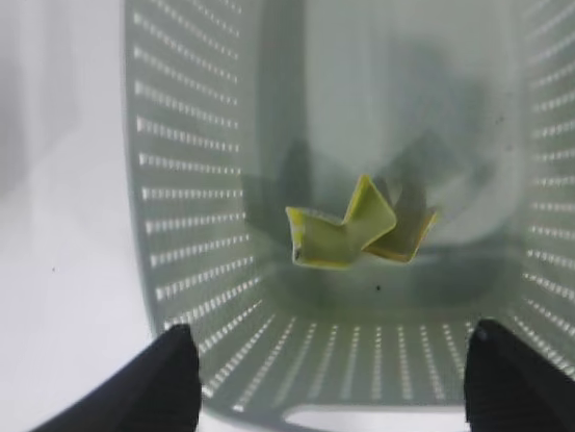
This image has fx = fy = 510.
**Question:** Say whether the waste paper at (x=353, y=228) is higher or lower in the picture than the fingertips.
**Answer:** higher

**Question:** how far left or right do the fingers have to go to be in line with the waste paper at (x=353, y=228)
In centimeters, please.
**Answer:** 1.1 cm to the right

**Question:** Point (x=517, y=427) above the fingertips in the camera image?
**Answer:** no

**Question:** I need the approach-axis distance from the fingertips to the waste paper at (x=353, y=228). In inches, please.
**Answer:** roughly 3.4 in

